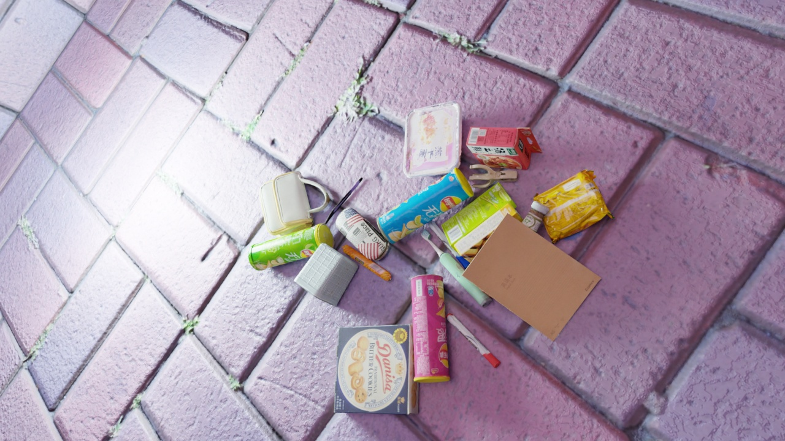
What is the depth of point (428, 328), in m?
1.109
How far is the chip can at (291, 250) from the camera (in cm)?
138.3
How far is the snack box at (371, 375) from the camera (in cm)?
118.6
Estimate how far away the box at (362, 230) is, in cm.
131.7
